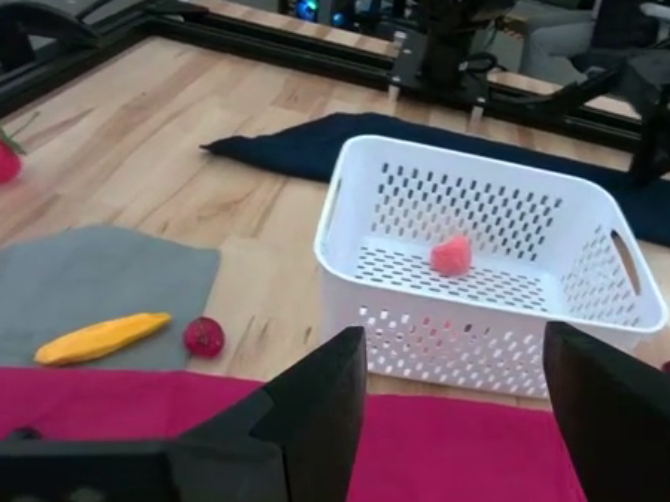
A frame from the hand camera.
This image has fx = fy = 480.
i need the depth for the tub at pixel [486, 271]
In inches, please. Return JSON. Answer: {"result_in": 15.2}
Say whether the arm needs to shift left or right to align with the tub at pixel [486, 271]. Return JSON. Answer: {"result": "right"}
